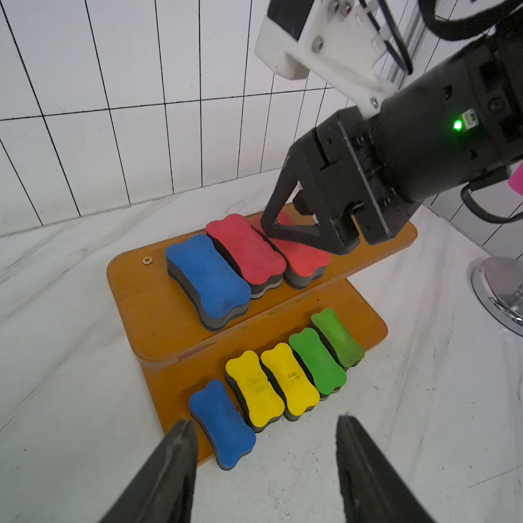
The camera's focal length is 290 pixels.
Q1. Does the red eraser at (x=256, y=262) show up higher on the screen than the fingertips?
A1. yes

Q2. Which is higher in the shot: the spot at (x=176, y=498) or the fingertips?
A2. the fingertips

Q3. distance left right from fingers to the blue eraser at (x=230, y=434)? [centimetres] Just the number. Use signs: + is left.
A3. 2.5

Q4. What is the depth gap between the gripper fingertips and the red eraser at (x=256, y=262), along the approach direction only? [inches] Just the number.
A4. 5.4

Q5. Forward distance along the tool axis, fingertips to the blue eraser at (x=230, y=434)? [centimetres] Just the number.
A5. 10.9

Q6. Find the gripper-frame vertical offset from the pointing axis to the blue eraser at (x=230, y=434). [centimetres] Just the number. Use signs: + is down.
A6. 16.2

